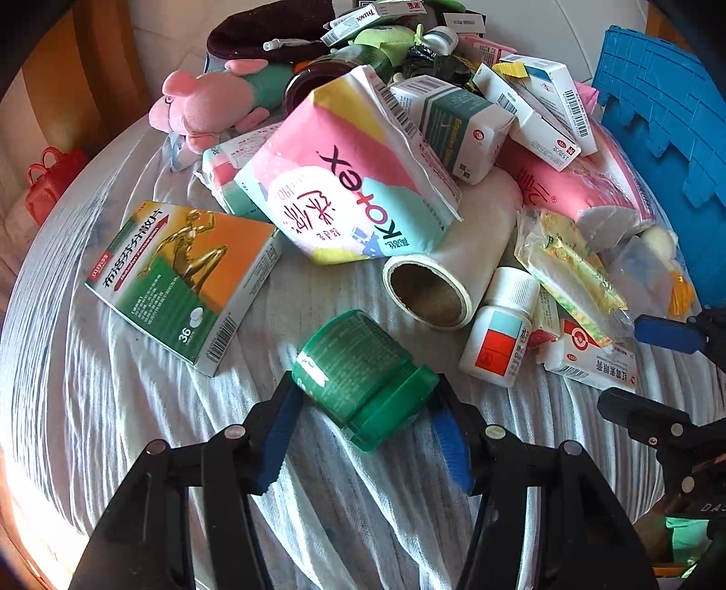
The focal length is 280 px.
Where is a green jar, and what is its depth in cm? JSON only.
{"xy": [364, 380], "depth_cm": 8.4}
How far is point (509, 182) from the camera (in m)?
0.132
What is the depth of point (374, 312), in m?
0.137
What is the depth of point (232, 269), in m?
0.126
